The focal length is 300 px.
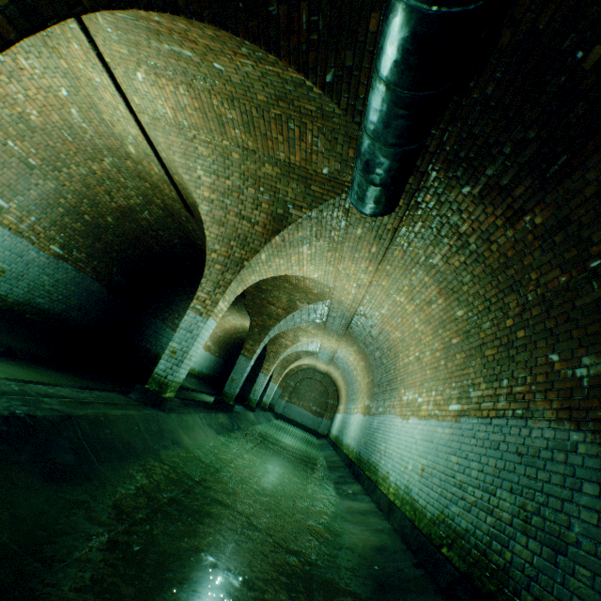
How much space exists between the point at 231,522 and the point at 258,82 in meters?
5.33

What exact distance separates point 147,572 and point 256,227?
5.00m

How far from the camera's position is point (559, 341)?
2.98m

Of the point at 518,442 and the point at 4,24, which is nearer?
the point at 4,24

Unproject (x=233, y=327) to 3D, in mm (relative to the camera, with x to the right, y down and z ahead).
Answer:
(-4483, 1787, 20062)

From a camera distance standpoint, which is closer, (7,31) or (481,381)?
(7,31)

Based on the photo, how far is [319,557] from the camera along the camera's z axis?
3457 millimetres

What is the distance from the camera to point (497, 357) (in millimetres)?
3947

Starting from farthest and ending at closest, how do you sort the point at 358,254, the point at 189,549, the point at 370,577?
the point at 358,254 → the point at 370,577 → the point at 189,549

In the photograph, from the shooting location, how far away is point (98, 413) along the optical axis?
3596 millimetres

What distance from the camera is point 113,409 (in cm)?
404

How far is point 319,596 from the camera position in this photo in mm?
2695

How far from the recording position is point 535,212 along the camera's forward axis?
3.13m

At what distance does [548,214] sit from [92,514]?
4.87m

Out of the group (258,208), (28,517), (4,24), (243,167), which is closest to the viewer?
(4,24)

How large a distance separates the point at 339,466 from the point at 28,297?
10.4 m

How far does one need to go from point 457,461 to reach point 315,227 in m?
4.40

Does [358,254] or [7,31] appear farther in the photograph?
[358,254]

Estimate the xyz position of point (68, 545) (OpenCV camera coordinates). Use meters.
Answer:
(-1.51, 1.59, 1.96)

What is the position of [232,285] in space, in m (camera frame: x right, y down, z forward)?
(-1.39, -0.32, 6.14)

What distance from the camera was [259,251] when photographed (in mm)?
5965

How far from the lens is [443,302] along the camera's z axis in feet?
17.5

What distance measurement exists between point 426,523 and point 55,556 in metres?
4.35
